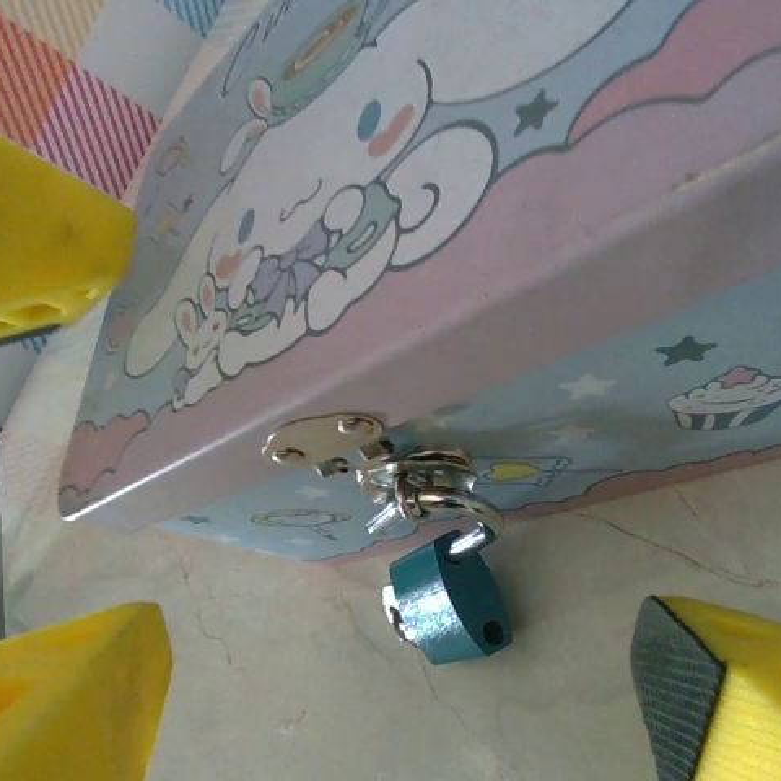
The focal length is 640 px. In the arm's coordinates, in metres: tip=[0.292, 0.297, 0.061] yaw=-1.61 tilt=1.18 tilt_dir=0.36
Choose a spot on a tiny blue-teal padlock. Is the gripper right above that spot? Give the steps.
Tiny blue-teal padlock: pixel (443, 602)
Where the gripper would land: (574, 671)
Error right in the picture ≈ -0.014 m
Error up in the picture ≈ 0.012 m
Picture right, in the arm's axes = (cos(yaw), sin(yaw)) = (cos(-1.61), sin(-1.61)) = (-0.039, -0.999)
Picture up, in the arm's axes = (-sin(yaw), cos(yaw)) = (0.999, -0.039)
Move = error right * picture right + error up * picture up = -0.014 * (-0.039, -0.999) + 0.012 * (0.999, -0.039) = (0.013, 0.014) m
New position = tip + move = (0.292, 0.297) + (0.013, 0.014) = (0.305, 0.311) m
Distance to move = sqrt(0.013^2 + 0.014^2) = 0.019 m
Lined up (within 0.02 m)? 0.019 < 0.02, so yes
